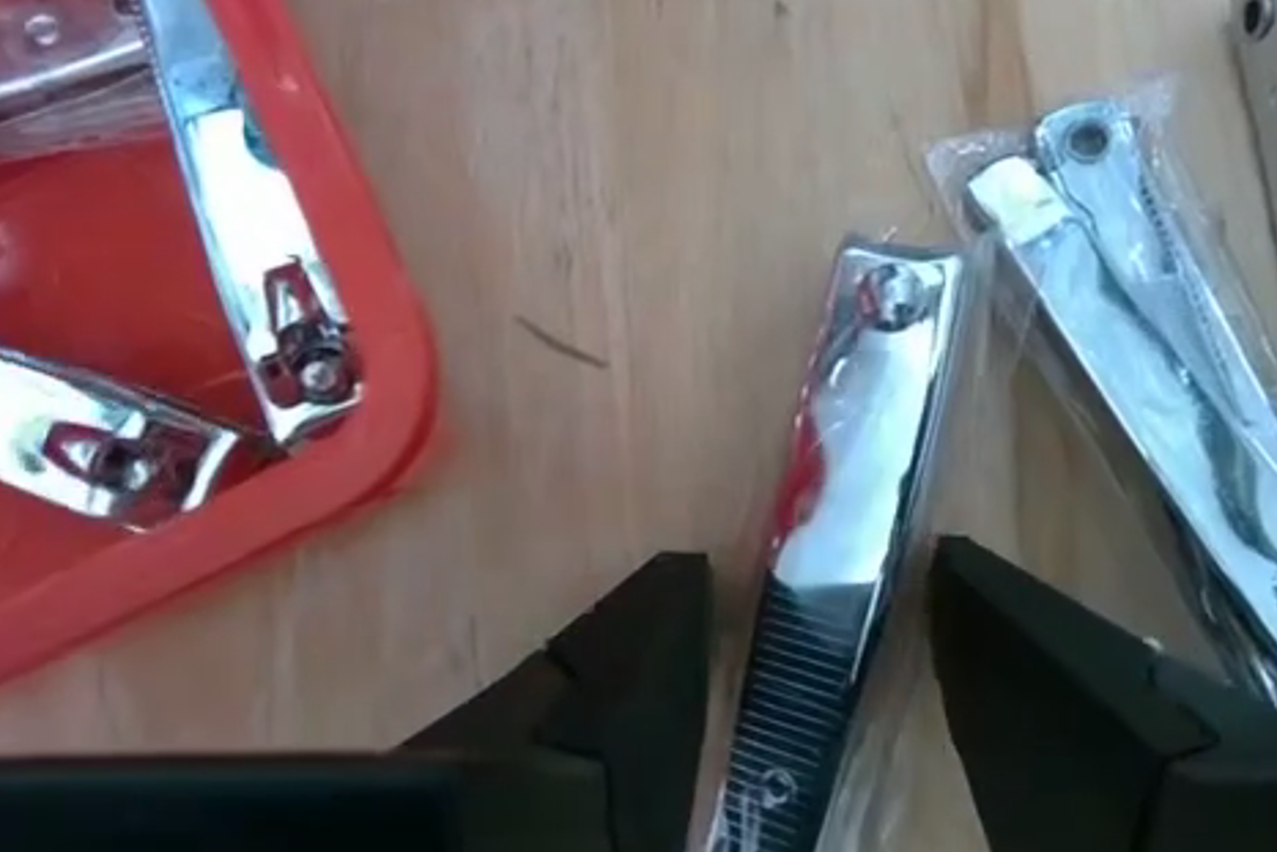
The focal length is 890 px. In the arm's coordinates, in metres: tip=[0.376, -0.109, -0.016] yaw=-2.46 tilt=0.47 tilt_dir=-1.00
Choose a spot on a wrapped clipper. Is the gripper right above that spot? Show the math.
Wrapped clipper: pixel (850, 464)
Spot straight below the gripper: (815, 570)
Error right in the image ~ 0.001 m
Error up in the image ~ 0.012 m
Image right, in the arm's axes = (cos(yaw), sin(yaw)) = (cos(-2.46), sin(-2.46)) = (-0.777, -0.630)
Image up, in the arm's axes = (-sin(yaw), cos(yaw)) = (0.630, -0.777)
Move = error right * image right + error up * image up = 0.001 * (-0.777, -0.630) + 0.012 * (0.630, -0.777) = (0.007, -0.010) m
New position = tip + move = (0.376, -0.109) + (0.007, -0.010) = (0.383, -0.119) m
Length of the move = sqrt(0.007**2 + (-0.010)**2) = 0.012 m
Lined up (within 0.02 m)? 0.012 < 0.02, so yes
